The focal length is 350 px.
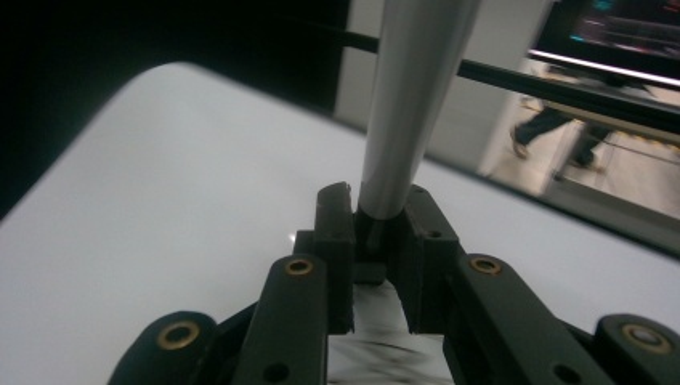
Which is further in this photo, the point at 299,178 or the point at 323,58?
the point at 323,58

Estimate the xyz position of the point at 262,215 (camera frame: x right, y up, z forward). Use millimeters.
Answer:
(-30, -9, 138)

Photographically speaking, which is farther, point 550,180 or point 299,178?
point 550,180

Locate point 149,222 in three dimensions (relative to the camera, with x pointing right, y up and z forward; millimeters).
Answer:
(-83, -13, 151)

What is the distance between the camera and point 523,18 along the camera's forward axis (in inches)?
48.43

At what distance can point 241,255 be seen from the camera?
0.132 m

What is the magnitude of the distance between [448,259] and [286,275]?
34 millimetres

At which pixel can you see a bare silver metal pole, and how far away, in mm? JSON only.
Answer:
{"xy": [409, 97], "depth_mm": 56}

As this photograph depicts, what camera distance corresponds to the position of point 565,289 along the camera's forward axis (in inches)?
3.98

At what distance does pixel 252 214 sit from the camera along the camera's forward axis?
0.139m

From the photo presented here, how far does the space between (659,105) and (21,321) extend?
3.229 ft

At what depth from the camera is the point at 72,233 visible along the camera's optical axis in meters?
0.160

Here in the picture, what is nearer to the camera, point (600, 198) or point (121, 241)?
point (121, 241)

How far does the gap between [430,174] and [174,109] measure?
13.4 centimetres

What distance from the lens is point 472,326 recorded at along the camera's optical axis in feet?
0.203

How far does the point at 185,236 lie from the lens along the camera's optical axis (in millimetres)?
143

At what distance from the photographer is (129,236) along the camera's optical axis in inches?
5.95

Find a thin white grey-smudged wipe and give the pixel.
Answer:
(377, 340)

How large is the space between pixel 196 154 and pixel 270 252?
65 mm
